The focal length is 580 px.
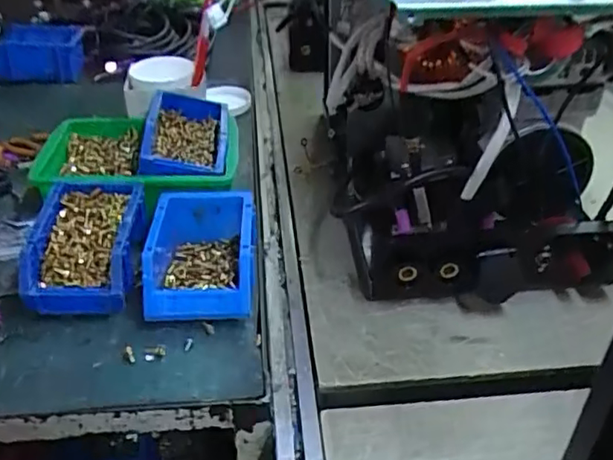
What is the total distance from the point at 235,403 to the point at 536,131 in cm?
44.1

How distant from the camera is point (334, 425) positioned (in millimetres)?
530

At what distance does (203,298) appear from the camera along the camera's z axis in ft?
1.905

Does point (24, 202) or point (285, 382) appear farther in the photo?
point (24, 202)

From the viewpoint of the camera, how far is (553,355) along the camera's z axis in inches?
23.34

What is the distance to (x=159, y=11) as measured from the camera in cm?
122.3

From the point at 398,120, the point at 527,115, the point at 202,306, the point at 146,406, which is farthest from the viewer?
the point at 398,120

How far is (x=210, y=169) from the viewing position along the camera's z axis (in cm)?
71.4

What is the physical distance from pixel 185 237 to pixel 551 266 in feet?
1.379

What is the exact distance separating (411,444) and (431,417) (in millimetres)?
39

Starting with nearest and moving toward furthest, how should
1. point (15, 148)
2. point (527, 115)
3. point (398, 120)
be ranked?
point (527, 115) → point (398, 120) → point (15, 148)

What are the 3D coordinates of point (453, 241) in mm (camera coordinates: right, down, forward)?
(151, 12, 596)

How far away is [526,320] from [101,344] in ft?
1.469

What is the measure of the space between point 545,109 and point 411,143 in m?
0.153

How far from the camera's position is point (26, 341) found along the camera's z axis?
57.2 centimetres

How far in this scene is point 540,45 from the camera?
0.530 m

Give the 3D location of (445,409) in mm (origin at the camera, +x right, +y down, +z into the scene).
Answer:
(131, 169, 546)

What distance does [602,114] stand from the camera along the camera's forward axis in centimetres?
67.5

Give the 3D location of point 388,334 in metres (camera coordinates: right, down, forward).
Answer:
(0.088, 0.111, 0.619)

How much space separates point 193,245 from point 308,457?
0.290 metres

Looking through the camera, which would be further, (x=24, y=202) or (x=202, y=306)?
(x=24, y=202)

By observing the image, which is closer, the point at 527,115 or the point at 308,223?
the point at 527,115

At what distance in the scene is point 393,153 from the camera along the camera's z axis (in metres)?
0.703
